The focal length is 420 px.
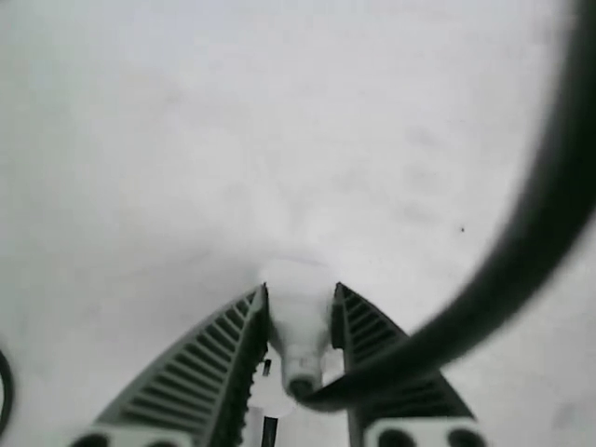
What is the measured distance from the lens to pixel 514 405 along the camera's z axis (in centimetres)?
14.7

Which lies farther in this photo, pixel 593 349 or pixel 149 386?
pixel 593 349

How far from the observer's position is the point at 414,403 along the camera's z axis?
8.4 cm

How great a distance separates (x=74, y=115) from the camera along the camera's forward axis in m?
0.107

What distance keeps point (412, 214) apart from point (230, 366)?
0.209 ft

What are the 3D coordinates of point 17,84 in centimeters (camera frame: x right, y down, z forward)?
(-6.8, -3.4, 10.5)

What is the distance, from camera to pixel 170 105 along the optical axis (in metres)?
0.106

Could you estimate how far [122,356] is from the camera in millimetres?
141

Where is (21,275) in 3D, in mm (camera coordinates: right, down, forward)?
(-81, 17, 129)

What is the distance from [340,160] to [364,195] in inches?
0.49

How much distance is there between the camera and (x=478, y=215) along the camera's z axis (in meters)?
0.118

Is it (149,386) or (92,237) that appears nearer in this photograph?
(149,386)

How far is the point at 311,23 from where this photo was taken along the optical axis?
98 mm

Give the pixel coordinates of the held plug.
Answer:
(296,322)

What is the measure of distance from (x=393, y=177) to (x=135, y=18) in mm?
74

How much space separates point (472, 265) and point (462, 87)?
52mm

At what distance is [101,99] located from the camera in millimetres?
105
